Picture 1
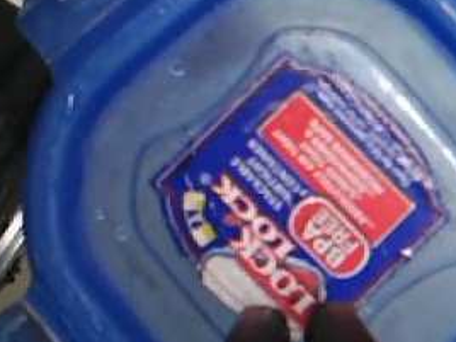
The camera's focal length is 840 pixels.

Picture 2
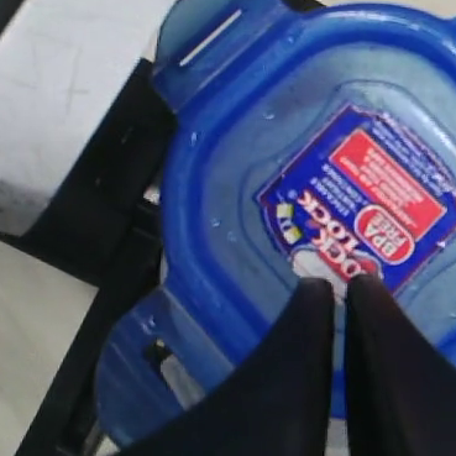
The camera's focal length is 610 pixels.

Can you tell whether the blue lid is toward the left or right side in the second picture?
Right
